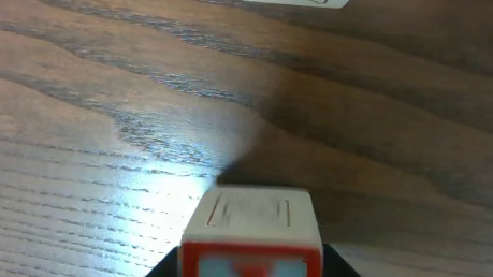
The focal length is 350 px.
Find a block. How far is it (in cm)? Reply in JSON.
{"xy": [251, 242], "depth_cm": 7.4}
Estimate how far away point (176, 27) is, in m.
0.097
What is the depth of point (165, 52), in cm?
9.9
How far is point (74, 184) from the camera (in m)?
0.112
